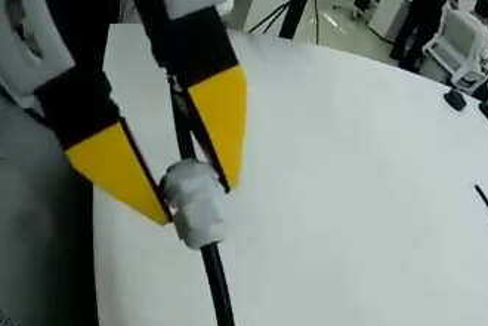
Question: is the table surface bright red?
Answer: no, it's white.

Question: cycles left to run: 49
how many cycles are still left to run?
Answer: there are 49 cycles left to run.

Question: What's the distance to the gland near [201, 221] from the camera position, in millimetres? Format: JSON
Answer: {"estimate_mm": 107}

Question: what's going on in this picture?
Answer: a gripper with yellow-tipped fingers is closed around a grey fitting on a black cable, above a white table in a room with some equipment in the background.

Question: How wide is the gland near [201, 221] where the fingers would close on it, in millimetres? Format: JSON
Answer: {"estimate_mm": 19}

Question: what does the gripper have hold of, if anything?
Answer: it's got a grey plastic fitting with a black cable running through it.

